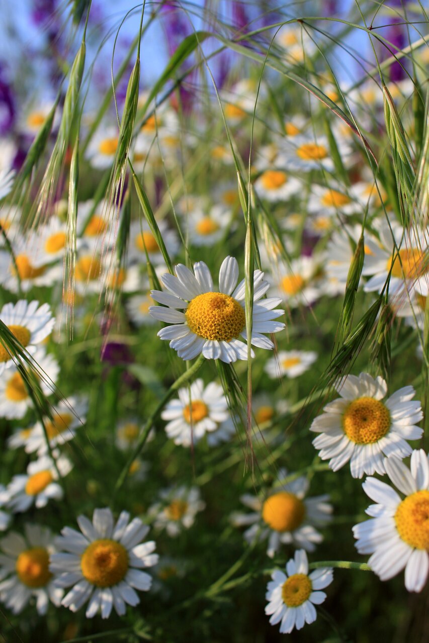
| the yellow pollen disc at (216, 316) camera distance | 20.5 centimetres |
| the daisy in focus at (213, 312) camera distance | 20.6 centimetres |
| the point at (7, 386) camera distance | 27.2 centimetres |
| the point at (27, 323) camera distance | 24.3 centimetres |
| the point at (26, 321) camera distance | 24.3 centimetres |
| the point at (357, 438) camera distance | 21.4 centimetres |
